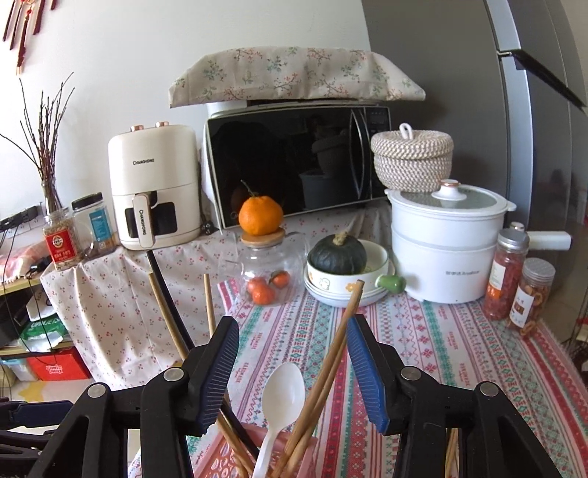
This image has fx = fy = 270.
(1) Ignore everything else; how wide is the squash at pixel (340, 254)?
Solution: 7.2 cm
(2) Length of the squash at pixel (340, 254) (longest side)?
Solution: 10.3 cm
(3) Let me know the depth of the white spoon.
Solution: 18.2 cm
